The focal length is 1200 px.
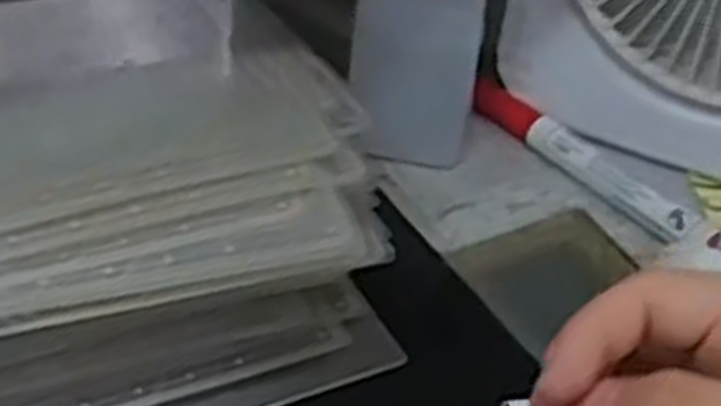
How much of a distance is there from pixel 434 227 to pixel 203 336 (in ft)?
0.426

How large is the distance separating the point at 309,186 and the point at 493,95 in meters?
0.192

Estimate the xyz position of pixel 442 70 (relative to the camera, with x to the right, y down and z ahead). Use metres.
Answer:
(0.035, -0.056, 0.514)

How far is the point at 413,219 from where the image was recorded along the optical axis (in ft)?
1.667

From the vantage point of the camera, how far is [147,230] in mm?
369

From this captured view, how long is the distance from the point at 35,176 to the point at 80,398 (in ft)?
0.262

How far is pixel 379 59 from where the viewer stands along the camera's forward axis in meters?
0.507

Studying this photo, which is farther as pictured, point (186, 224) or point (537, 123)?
point (537, 123)

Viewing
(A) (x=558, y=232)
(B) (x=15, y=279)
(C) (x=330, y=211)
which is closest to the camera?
(B) (x=15, y=279)

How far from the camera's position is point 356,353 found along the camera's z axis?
436 millimetres

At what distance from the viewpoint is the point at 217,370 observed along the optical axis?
41.9 centimetres

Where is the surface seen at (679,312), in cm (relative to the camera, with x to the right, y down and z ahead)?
(8.6, 3.0, 32.3)

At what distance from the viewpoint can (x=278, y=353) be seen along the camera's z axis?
0.428 metres

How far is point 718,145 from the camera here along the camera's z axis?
53.2cm

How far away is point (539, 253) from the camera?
1.647 ft

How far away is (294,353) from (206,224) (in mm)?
76

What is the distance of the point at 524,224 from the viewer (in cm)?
52.0

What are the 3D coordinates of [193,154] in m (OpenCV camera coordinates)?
(-0.054, -0.016, 0.391)

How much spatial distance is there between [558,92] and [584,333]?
24.6cm

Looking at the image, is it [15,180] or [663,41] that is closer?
[15,180]

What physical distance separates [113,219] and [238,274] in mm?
42

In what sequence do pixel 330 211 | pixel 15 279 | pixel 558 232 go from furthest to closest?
pixel 558 232 > pixel 330 211 > pixel 15 279

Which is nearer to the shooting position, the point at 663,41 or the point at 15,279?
the point at 15,279
